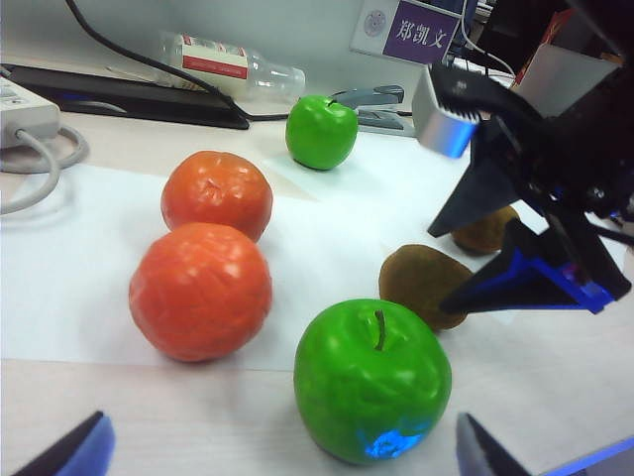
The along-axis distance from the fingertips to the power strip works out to 294 mm.
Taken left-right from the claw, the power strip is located 230 mm to the left.
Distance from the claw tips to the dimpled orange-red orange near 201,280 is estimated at 143 mm.
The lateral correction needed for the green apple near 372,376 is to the right.
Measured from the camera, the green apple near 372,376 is 204 mm away.
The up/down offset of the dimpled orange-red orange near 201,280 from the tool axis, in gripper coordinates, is 49 mm down.
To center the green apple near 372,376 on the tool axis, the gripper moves 30 mm to the right and 74 mm down.
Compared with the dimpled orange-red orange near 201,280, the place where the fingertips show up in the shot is lower.
